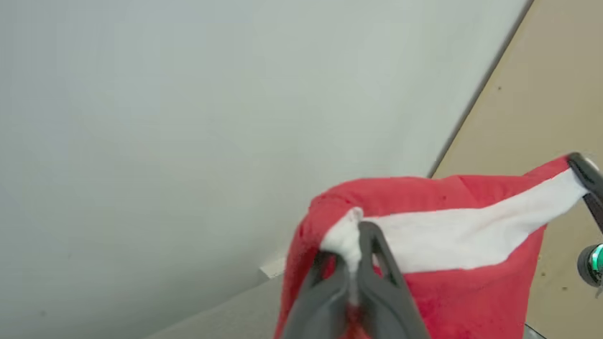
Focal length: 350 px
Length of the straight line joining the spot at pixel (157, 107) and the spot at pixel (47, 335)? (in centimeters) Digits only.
34.0

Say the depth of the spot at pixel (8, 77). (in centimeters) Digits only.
30.6

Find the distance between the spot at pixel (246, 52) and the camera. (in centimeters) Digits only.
44.1

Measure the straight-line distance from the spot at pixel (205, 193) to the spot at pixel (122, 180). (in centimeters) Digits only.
12.1

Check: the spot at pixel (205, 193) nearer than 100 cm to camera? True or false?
True

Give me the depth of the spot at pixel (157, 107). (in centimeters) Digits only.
40.6

